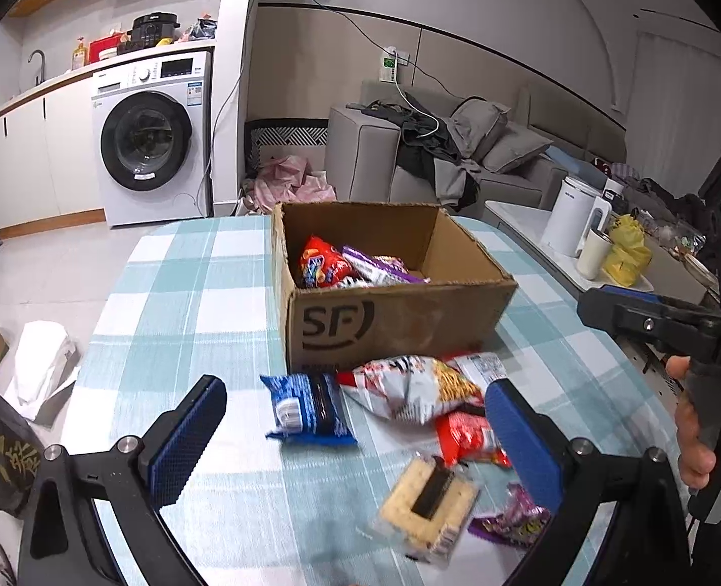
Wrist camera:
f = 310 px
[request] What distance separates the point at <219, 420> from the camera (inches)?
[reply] I'd say 3.9 in.
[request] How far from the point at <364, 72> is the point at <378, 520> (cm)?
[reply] It's about 207.2 cm.
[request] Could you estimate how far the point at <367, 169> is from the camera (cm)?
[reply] The point at <367, 169> sits about 126.1 cm away.
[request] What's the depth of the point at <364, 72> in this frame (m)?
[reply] Roughly 1.579 m.
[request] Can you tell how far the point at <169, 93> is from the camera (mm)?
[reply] 947 mm from the camera.
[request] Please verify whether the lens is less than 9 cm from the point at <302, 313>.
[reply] no
